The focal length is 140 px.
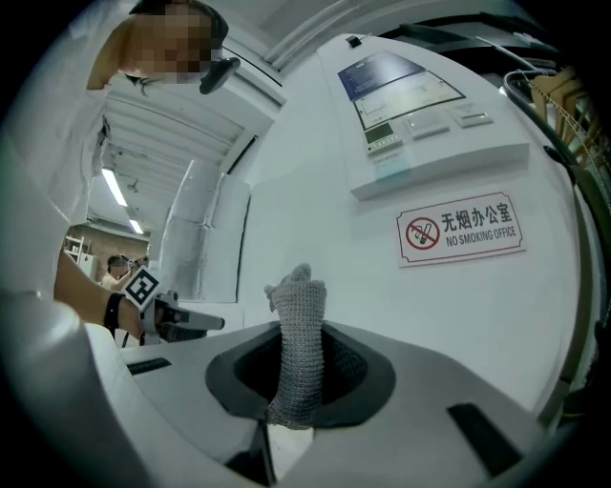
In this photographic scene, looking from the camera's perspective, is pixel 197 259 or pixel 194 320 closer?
pixel 194 320

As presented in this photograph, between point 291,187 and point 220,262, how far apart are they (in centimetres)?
48.1

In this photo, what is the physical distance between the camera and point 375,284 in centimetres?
28.0

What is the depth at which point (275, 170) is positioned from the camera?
2.362ft

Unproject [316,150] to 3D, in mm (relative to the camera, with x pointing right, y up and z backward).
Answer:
(43, 385, -524)

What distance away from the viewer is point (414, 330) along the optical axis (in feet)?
0.663

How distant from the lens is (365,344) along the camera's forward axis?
6.5 centimetres

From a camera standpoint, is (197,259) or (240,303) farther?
(240,303)

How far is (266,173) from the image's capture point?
78.1 cm

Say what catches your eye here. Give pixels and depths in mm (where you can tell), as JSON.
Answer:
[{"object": "no-smoking sign", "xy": [461, 232]}, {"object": "grey knitted cloth", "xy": [298, 307], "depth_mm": 86}]

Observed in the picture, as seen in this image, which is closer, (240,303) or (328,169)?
(328,169)

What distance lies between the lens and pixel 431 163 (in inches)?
8.12

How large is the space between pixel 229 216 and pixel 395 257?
74.8 centimetres

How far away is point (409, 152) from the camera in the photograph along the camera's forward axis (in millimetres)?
236

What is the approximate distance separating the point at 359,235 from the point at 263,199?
0.548m

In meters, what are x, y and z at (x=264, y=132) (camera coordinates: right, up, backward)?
(-0.379, 1.031, -1.106)

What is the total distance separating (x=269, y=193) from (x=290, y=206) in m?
0.216

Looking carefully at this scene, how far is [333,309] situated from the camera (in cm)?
32.8
